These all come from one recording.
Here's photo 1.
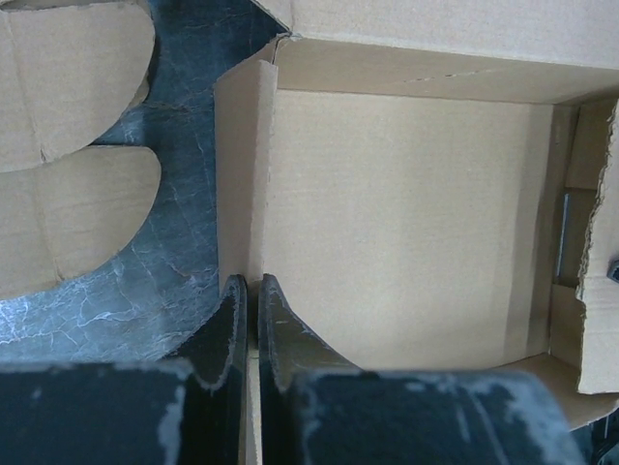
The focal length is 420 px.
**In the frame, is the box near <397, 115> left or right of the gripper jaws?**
right

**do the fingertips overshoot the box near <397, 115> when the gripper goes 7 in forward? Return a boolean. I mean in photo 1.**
true

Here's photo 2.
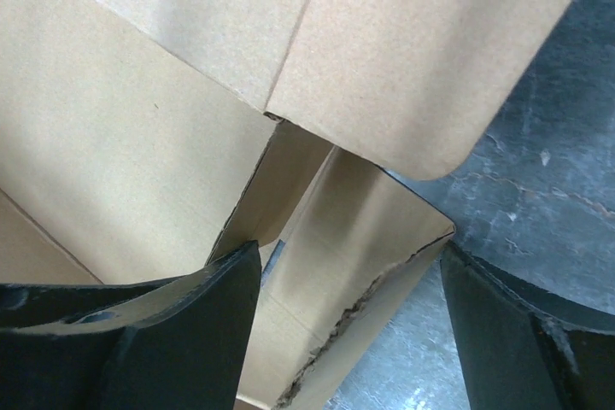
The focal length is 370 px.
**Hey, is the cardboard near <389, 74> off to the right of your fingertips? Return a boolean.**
true

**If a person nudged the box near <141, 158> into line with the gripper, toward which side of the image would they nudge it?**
right

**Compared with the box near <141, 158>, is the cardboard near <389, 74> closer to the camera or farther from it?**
closer

